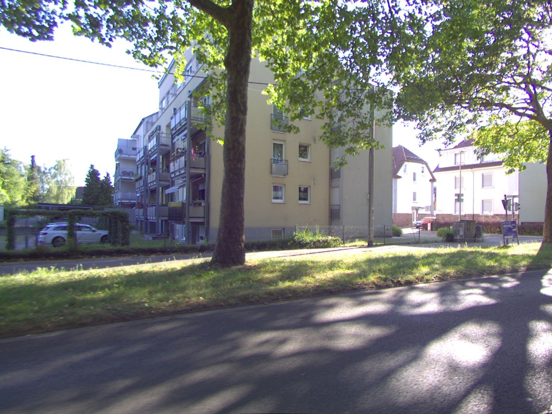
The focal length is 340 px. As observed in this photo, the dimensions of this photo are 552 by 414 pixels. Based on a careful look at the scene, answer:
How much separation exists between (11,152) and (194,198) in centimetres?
6966

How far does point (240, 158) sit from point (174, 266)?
2900mm

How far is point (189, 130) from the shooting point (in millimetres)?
21878

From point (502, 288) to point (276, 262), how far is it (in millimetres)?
4839

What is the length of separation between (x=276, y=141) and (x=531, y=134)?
15085mm

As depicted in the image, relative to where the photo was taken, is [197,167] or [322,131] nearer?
[322,131]

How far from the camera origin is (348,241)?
1990cm

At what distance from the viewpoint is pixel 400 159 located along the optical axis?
5173cm

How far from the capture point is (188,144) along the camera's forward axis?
910 inches

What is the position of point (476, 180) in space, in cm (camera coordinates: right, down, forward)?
(2393, -300, 4041)

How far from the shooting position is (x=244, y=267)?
25.1ft

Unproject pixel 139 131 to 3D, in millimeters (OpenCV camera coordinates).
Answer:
(-17267, -9140, 43004)

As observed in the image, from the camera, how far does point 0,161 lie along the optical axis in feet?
222

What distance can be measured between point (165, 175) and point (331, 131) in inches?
780

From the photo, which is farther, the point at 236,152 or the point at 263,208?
the point at 263,208

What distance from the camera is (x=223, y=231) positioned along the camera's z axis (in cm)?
792

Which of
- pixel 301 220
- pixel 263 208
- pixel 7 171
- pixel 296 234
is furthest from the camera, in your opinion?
pixel 7 171

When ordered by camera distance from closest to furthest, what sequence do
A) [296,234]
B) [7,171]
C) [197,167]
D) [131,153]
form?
[296,234], [197,167], [131,153], [7,171]

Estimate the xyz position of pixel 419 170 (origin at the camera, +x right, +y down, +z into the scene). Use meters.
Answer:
(22.97, -5.57, 54.48)

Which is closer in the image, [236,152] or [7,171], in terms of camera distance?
[236,152]

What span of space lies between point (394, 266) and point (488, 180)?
3813 centimetres

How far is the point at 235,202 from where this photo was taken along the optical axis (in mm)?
7925

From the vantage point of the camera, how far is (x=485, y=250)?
1252 centimetres
